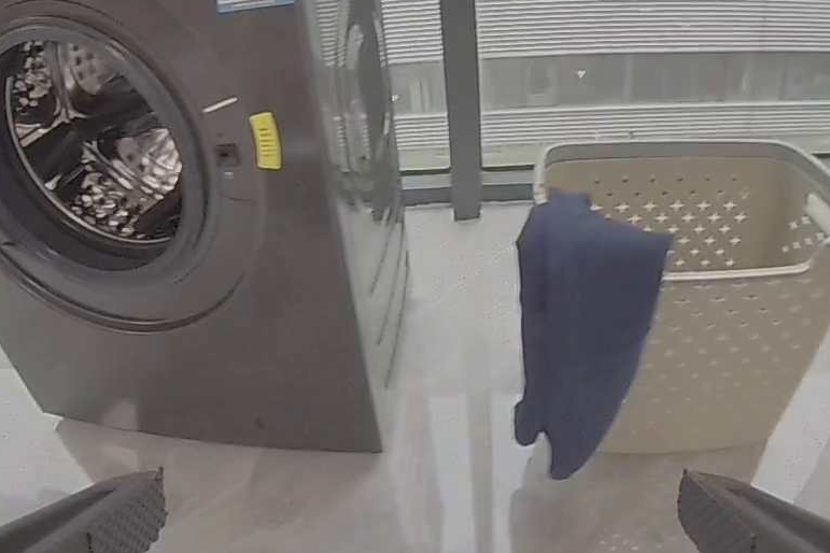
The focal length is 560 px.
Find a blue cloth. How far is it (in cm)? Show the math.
Position in the image: (589, 269)
Edge pixels: (521, 325), (640, 353)
Span in the image = √((640 − 521)² + (353 − 325)²) = 122 px
Actual span ≈ 11.9 cm
Depth = focal length × actual span / span in the image = 560 × 11.9 / 122 = 54.6 cm
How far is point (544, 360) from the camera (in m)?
0.534
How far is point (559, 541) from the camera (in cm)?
59.0
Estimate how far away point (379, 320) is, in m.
0.704
